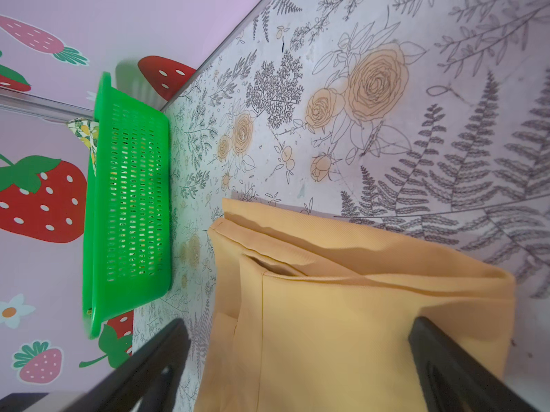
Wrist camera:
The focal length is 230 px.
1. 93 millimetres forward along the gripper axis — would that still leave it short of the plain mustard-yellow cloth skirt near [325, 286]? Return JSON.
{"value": false}
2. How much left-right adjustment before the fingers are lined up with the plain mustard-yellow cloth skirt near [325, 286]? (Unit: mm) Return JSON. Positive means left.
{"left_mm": -14}
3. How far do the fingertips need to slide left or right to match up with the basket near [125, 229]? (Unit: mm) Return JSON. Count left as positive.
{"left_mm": 249}
